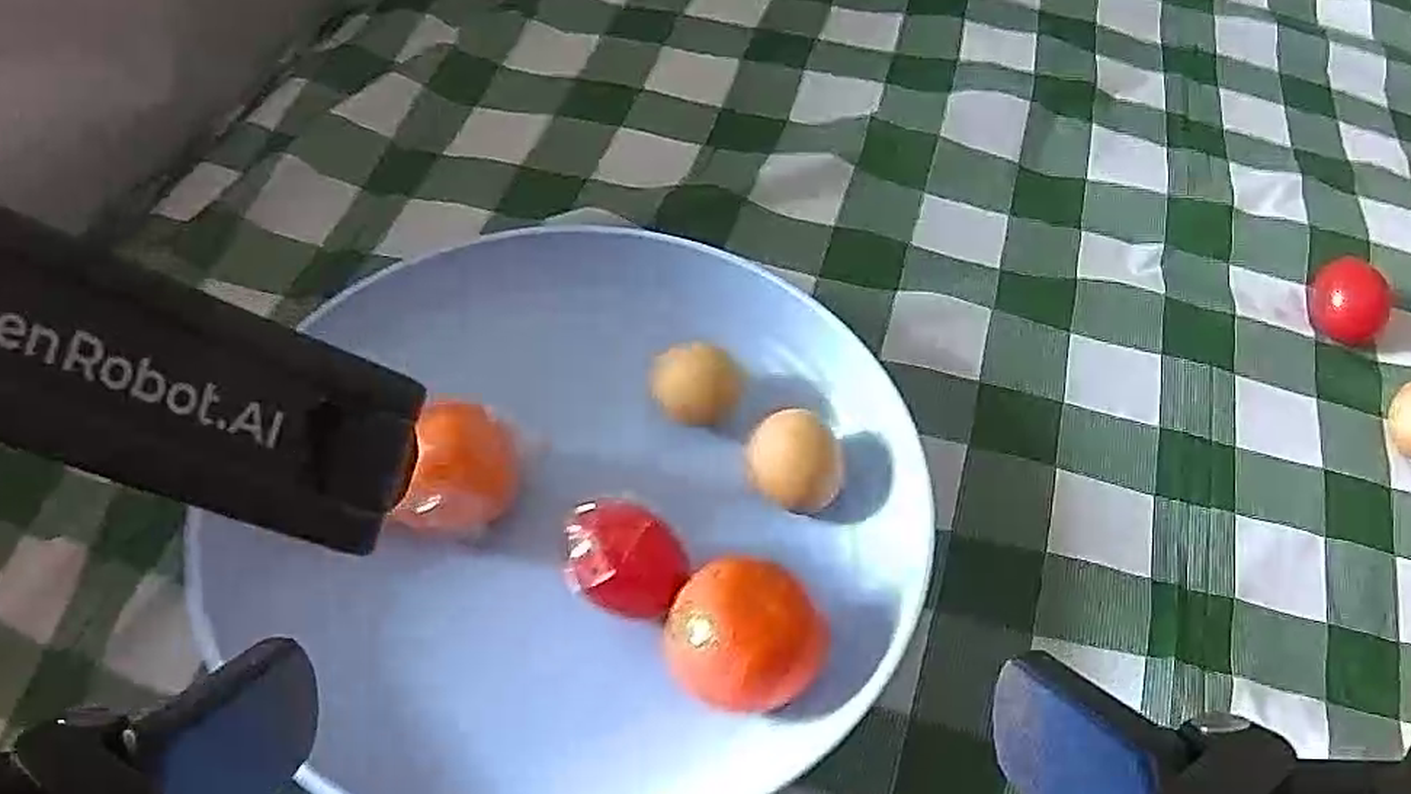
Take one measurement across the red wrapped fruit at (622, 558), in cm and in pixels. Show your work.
Physical span ≈ 2.7 cm
Edge pixels: (595, 606), (650, 510)
Span in pixels = √((650 − 595)² + (606 − 510)²) = 111 px
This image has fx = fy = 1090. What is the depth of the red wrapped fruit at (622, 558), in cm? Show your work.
Distance from the camera = focal length × physical span / span in pixels = 1090 × 2.7 / 111 = 26.5 cm
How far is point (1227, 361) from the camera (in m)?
0.333
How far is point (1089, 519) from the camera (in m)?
0.298
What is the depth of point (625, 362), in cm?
33.0
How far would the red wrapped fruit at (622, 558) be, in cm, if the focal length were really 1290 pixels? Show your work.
Distance from the camera = focal length × physical span / span in pixels = 1290 × 2.7 / 111 = 31.4 cm
